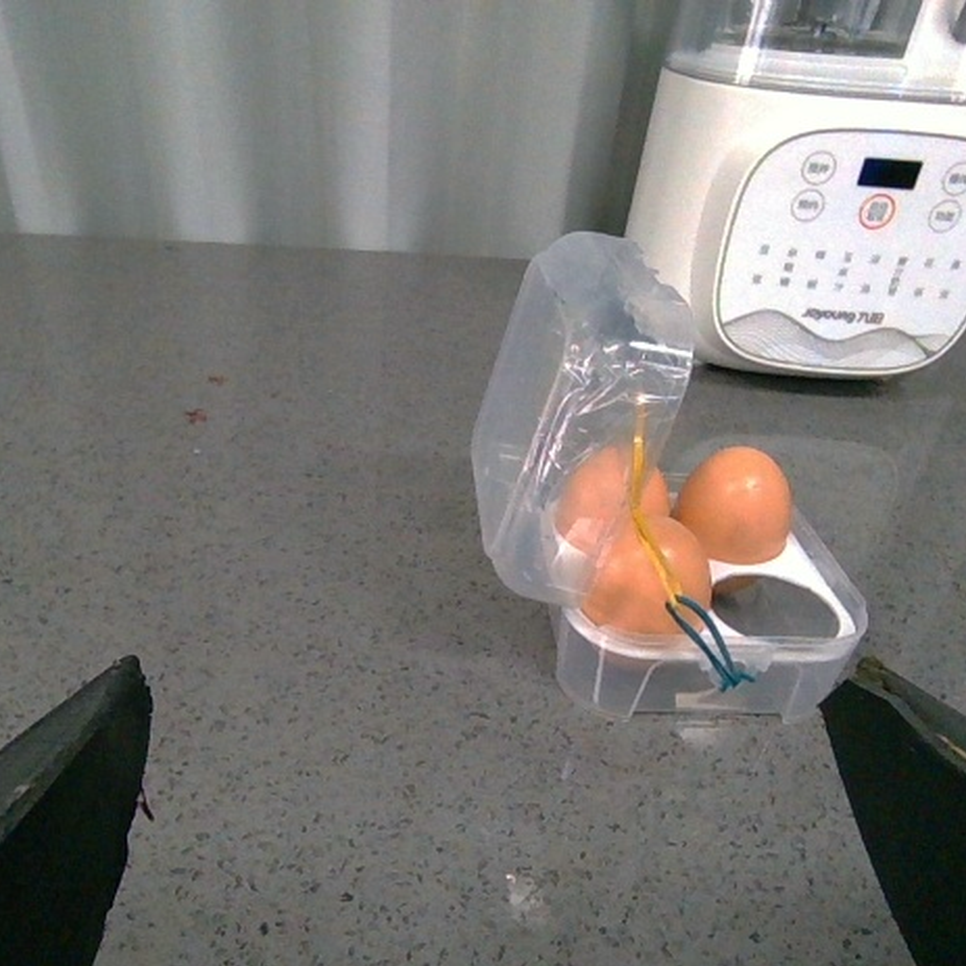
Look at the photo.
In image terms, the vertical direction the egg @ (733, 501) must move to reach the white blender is up.
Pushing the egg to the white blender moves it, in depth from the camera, farther
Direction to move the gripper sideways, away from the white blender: left.
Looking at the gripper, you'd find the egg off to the right in this shot.
